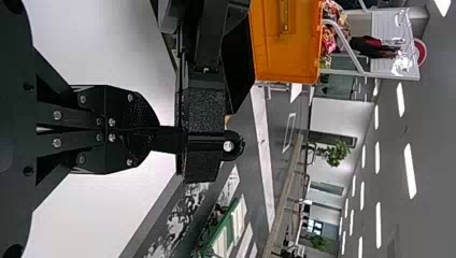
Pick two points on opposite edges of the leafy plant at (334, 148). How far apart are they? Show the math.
Real size ≈ 84.3 cm
Edge pixels: (326, 159), (341, 141)
Size in the image = sqrt((341 - 326)^2 + (159 - 141)^2) = 23 px
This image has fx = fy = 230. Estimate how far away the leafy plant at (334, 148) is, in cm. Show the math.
Distance from the camera = focal length * real size / size in the image = 230 * 84.3 / 23 = 843.0 cm
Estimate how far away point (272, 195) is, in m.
5.962
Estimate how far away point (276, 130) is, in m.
5.234
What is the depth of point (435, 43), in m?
4.761
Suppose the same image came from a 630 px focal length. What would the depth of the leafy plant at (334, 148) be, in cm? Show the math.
Distance from the camera = focal length * real size / size in the image = 630 * 84.3 / 23 = 2309.1 cm
